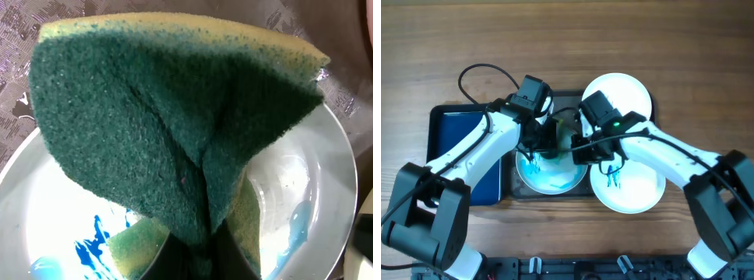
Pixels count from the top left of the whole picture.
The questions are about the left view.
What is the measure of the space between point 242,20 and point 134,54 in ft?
0.237

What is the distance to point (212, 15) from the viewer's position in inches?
4.37

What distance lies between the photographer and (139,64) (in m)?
0.065

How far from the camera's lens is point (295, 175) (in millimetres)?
146

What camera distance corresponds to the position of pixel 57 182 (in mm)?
120

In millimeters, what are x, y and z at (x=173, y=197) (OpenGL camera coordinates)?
(-4, -17, -76)

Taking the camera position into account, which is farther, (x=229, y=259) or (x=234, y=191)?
(x=234, y=191)

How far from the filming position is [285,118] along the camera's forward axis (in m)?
0.069

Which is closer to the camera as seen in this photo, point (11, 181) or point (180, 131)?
point (180, 131)

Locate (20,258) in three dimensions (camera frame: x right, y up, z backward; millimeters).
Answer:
(-81, -58, -127)

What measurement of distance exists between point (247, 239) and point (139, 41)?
0.084 metres

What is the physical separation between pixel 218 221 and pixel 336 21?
119 mm

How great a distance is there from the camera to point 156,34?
0.063 metres

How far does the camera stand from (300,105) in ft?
0.221

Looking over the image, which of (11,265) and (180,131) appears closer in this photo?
(180,131)

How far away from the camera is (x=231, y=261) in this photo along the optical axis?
0.201 ft

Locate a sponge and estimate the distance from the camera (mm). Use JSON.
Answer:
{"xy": [172, 132], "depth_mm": 74}

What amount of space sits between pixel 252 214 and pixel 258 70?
0.211 ft
